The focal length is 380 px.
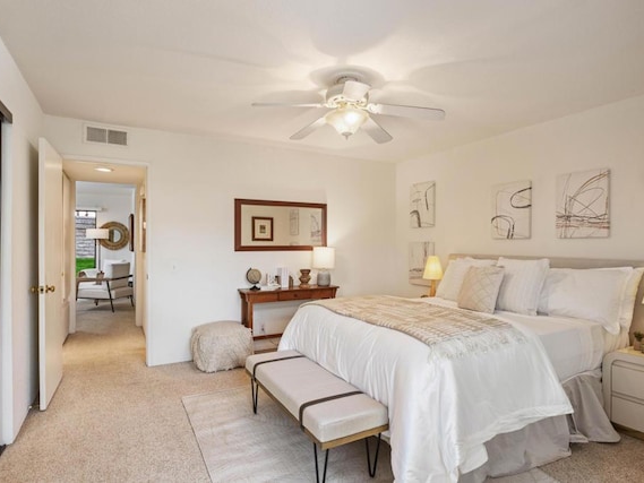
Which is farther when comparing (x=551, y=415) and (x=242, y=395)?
(x=242, y=395)

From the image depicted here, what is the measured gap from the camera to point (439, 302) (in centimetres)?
383

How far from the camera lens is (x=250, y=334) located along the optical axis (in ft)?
13.6

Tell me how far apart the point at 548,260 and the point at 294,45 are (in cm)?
281

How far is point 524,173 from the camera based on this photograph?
13.0ft

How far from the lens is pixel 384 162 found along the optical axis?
5604 millimetres

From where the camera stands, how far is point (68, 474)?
2176mm

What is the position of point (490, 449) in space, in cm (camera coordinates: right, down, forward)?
(97, 120, 222)

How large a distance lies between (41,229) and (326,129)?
2.73 metres

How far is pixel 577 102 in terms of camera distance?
3254 millimetres

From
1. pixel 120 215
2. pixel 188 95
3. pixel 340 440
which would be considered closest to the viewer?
pixel 340 440

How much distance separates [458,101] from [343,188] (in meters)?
2.29

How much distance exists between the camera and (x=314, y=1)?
1.90 m

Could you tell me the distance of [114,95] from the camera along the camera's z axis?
123 inches

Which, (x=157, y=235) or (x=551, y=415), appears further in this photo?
(x=157, y=235)

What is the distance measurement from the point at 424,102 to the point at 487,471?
270 cm

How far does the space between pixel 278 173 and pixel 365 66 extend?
2406 millimetres

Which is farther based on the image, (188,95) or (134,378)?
(134,378)

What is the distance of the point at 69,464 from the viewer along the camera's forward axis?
2.28 meters

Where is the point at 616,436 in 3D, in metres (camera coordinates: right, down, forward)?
(1.98, 1.31, 2.60)

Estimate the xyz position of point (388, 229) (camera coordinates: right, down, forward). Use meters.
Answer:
(0.99, -0.19, 5.69)

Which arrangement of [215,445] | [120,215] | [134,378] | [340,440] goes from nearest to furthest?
1. [340,440]
2. [215,445]
3. [134,378]
4. [120,215]

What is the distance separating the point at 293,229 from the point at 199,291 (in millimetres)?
1389
